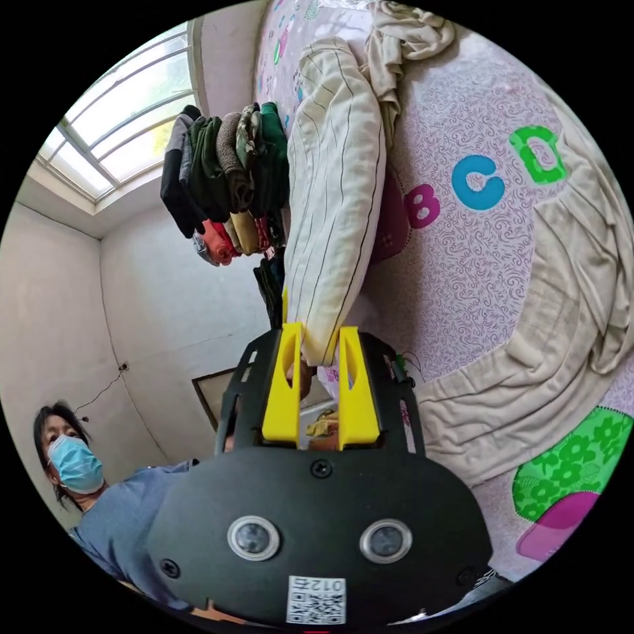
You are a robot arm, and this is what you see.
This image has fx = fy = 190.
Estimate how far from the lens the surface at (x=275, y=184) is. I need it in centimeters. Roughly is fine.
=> Around 62 centimeters.
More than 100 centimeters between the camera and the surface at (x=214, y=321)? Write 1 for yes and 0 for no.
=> 1
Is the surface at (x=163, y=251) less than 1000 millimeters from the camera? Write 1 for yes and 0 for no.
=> 0
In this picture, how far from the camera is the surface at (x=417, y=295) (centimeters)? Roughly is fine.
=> I'd estimate 24 centimeters.
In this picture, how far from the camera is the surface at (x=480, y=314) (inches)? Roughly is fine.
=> Roughly 6 inches.
